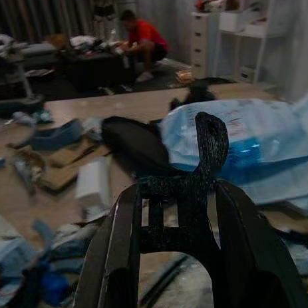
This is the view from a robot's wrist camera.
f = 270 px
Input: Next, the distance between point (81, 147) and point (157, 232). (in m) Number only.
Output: 0.372
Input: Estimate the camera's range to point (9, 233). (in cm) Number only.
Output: 28.4
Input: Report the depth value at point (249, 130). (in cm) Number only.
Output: 34.1
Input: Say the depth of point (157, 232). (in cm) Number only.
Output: 9.9
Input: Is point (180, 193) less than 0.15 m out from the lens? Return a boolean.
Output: true
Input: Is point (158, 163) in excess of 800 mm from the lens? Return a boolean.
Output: false
